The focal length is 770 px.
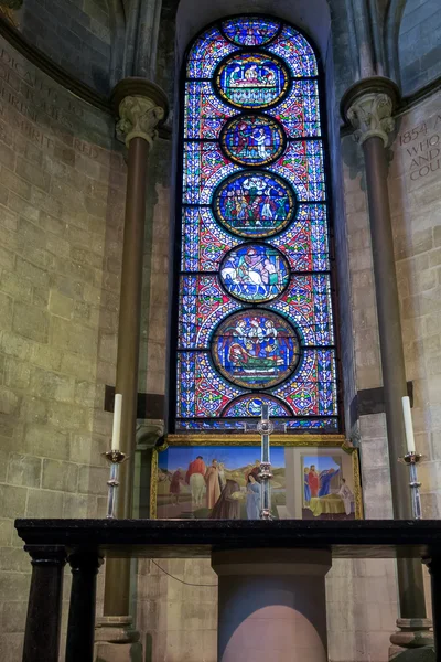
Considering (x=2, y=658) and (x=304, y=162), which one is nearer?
(x=2, y=658)

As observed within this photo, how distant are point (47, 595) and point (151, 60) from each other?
738 centimetres

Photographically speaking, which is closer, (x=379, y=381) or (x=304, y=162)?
(x=379, y=381)

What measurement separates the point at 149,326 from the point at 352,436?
2669mm

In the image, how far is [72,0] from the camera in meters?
9.87

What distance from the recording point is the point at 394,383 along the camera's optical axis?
802cm

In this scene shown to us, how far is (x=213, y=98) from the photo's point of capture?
1111 cm

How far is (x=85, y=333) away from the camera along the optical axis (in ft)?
28.1

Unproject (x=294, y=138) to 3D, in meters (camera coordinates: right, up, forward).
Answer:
(1.04, 2.70, 10.78)

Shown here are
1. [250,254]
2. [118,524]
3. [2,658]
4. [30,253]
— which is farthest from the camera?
[250,254]

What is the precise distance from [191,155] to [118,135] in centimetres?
143

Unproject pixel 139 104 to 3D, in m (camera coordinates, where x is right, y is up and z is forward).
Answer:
(-0.99, 2.75, 9.34)

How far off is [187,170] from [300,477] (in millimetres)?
4573

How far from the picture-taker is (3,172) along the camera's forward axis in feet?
26.9

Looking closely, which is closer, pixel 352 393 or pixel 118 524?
pixel 118 524

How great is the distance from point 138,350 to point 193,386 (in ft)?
4.31

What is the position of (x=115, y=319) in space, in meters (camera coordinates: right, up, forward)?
(-1.22, 0.13, 8.89)

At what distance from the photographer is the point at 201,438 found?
8.70 metres

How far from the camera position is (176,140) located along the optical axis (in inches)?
416

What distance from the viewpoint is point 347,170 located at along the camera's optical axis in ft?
31.6

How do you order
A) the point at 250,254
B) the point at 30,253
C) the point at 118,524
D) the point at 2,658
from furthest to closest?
the point at 250,254 > the point at 30,253 > the point at 2,658 > the point at 118,524

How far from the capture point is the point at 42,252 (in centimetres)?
838

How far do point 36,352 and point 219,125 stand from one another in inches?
186
